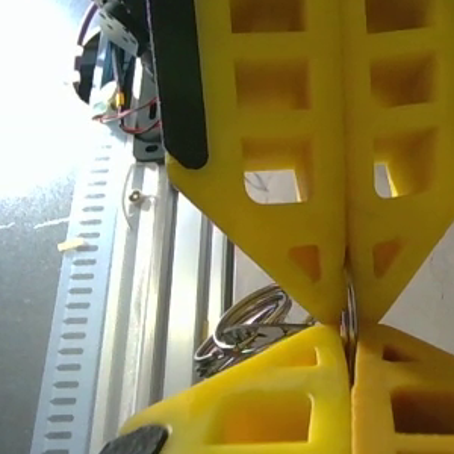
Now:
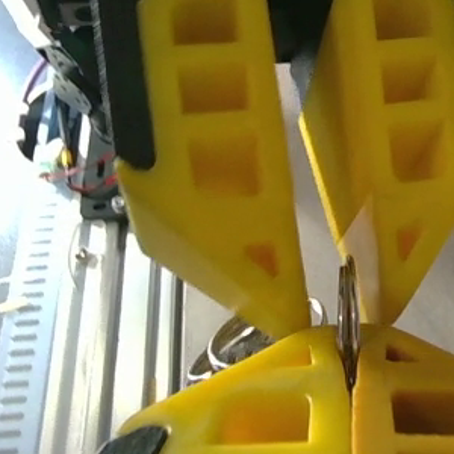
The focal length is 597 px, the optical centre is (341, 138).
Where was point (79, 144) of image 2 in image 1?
[132, 86]
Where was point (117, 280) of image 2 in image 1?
[170, 222]
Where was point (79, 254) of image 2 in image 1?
[133, 196]
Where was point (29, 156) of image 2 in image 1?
[84, 99]
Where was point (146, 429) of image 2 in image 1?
on the gripper
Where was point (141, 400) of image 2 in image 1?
[193, 341]
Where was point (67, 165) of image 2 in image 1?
[120, 107]
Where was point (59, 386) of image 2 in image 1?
[115, 324]
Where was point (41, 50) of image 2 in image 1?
out of view
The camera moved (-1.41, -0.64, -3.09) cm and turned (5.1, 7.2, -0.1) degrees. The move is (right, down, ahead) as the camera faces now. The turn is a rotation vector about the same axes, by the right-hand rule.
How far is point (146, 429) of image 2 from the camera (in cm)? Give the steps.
Match in image 1: it moves with the camera, so can't triangulate
Depth ≈ 6.4 cm
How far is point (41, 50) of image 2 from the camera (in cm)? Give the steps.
Match in image 1: out of view, so can't triangulate
Depth ≈ 42.7 cm
